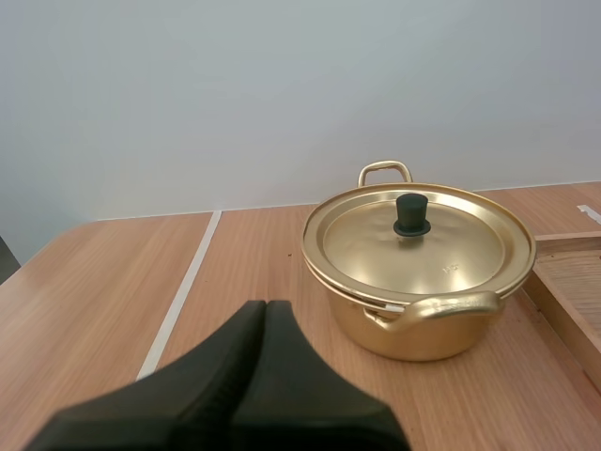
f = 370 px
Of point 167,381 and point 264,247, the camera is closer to point 167,381.
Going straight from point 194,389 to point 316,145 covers 16.4 inches.
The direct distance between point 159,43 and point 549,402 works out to 18.8 inches.
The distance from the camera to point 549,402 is 9.0 inches.
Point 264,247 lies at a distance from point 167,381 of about 13.9 inches.
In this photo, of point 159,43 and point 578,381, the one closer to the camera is point 578,381.
